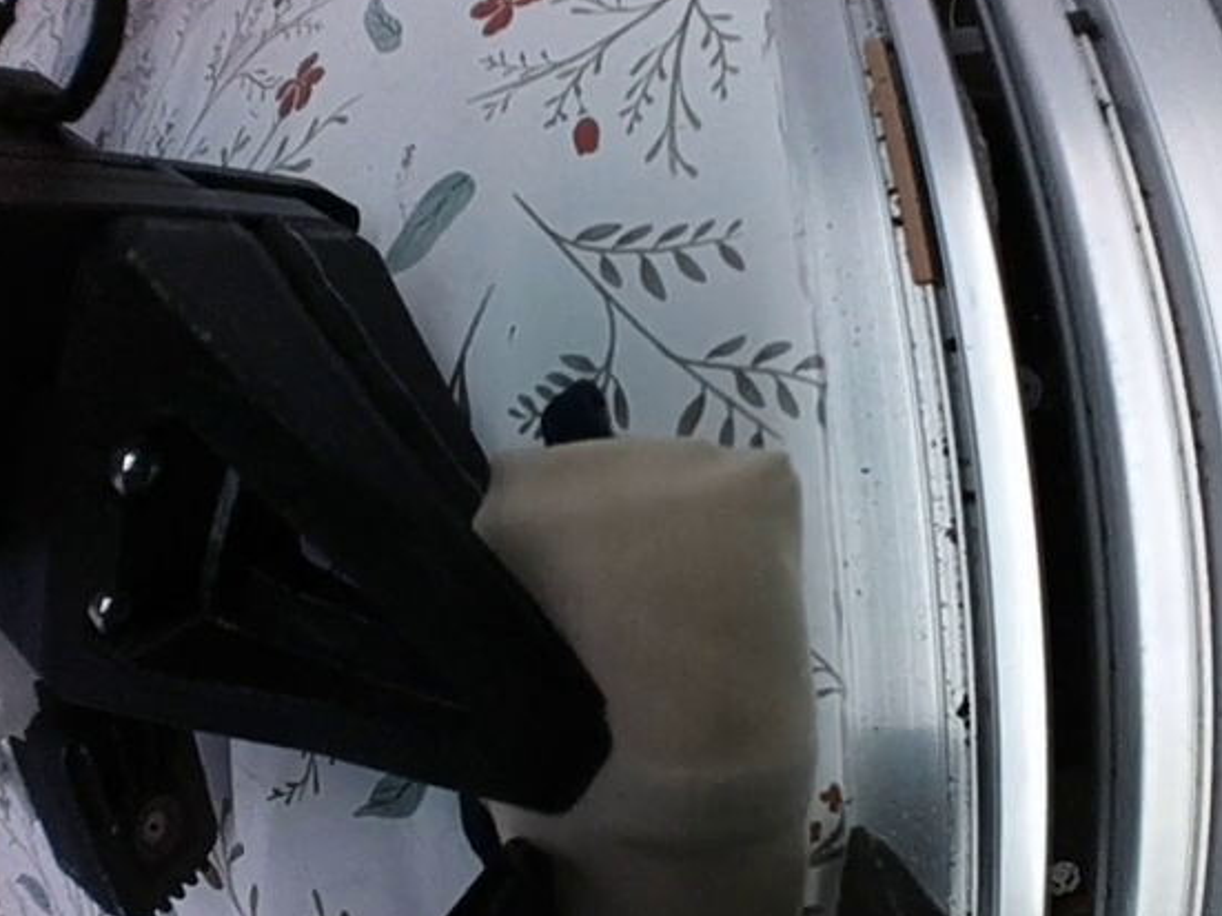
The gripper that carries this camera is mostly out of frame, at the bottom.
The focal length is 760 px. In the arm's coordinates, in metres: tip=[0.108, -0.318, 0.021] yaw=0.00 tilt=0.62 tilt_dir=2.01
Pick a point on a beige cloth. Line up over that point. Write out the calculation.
Beige cloth: at (653, 548)
Spot straight below the gripper: (696, 870)
Error right in the picture ≈ 0.000 m
Error up in the picture ≈ 0.043 m
Picture right, in the arm's axes = (cos(yaw), sin(yaw)) = (cos(0.00), sin(0.00)) = (1.000, 0.000)
Picture up, in the arm's axes = (-sin(yaw), cos(yaw)) = (0.000, 1.000)
Move = error right * picture right + error up * picture up = 0.000 * (1.000, 0.000) + 0.043 * (0.000, 1.000) = (0.000, 0.043) m
Target = tip + move = (0.108, -0.318) + (0.000, 0.043) = (0.108, -0.275) m
Distance to move = sqrt(0.000^2 + 0.043^2) = 0.043 m
Lined up already (within 0.02 m)? 0.043 >= 0.02, so no
